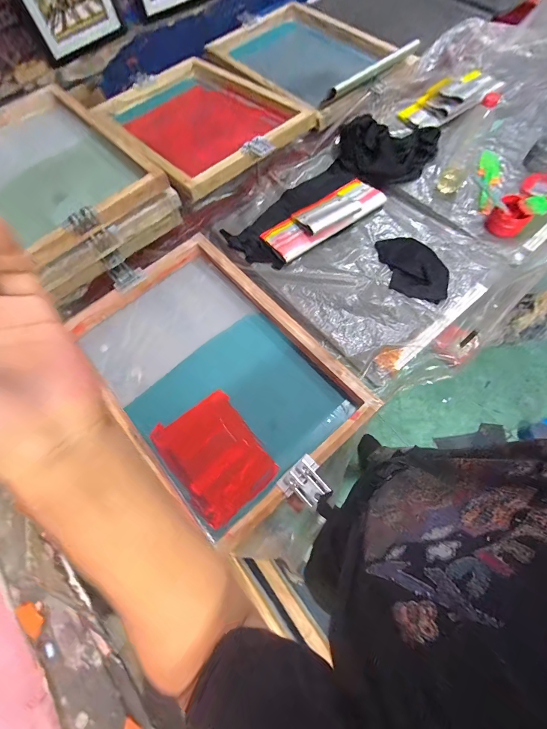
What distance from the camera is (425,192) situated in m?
0.94

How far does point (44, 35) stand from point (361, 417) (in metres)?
2.34

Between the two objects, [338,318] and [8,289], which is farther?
[338,318]

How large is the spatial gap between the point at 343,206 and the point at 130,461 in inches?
35.43

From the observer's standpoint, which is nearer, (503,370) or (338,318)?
(338,318)

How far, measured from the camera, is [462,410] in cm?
154.1

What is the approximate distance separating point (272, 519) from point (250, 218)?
81.5 centimetres

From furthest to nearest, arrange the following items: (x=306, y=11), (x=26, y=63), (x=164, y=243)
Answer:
(x=26, y=63) > (x=306, y=11) > (x=164, y=243)

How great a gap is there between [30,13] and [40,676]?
2.52m

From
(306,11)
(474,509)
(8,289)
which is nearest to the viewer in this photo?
(8,289)

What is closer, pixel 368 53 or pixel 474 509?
pixel 474 509

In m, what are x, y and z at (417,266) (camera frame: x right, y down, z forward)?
(0.374, -0.256, 0.834)

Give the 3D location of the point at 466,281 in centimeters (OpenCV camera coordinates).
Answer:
(48.7, -21.0, 80.8)

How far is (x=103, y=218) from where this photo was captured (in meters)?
0.85

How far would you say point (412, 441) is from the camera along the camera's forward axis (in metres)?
1.54

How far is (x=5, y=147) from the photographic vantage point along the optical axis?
42.77 inches

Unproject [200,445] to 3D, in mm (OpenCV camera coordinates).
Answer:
(-155, 175, 685)

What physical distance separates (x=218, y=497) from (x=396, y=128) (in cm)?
122.5

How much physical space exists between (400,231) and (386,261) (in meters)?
0.12

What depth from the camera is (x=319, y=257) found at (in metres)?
0.86

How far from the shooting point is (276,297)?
826 millimetres

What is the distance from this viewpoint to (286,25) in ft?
4.48

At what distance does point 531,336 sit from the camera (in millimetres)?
1137
